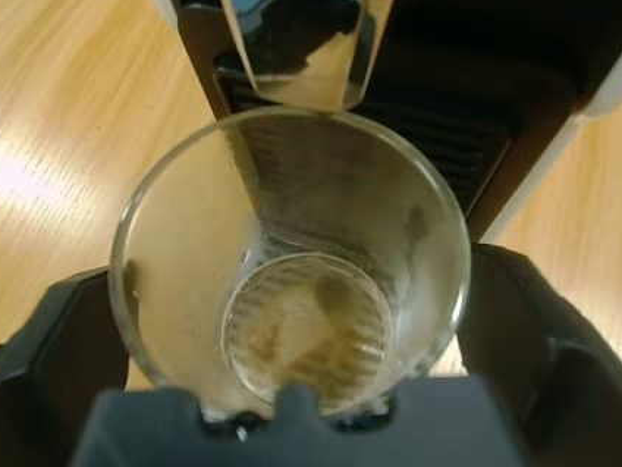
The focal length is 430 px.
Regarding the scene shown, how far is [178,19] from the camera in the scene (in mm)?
100

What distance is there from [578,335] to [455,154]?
48mm

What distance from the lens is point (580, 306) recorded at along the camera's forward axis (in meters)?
0.19

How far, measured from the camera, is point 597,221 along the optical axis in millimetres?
208

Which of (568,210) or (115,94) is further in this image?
(115,94)

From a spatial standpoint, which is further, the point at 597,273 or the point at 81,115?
the point at 81,115

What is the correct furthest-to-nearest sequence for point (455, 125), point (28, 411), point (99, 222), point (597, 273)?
point (99, 222)
point (597, 273)
point (455, 125)
point (28, 411)

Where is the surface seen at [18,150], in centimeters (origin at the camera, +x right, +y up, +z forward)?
(-16.4, 4.6, 24.6)

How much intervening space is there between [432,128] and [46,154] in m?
0.23

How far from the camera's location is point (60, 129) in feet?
0.83

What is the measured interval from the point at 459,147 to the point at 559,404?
58 mm

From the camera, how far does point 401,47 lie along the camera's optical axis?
8.8 cm

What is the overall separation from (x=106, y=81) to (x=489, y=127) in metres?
0.24

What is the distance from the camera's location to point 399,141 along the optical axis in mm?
98

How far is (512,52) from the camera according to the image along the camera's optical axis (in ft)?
0.28

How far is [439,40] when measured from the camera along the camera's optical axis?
0.09 meters

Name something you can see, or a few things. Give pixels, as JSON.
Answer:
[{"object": "glass", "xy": [291, 269]}]

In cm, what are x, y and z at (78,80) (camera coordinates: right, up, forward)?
(-13.9, 9.1, 26.9)
